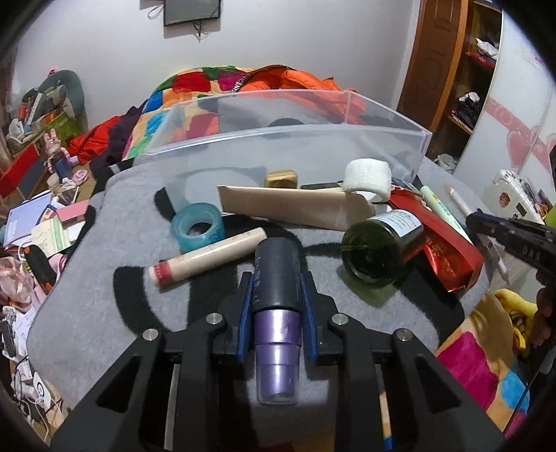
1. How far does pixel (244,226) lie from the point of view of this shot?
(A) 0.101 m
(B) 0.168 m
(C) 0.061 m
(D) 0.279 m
(B) 0.168 m
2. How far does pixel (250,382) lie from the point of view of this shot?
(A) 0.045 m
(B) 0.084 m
(B) 0.084 m
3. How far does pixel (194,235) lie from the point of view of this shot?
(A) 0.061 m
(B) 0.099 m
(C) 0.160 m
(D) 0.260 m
(C) 0.160 m
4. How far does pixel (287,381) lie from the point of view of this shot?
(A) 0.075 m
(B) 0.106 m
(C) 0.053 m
(A) 0.075 m
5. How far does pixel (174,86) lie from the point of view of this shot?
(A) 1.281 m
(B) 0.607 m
(B) 0.607 m
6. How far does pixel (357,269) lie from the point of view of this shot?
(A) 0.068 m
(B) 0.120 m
(B) 0.120 m
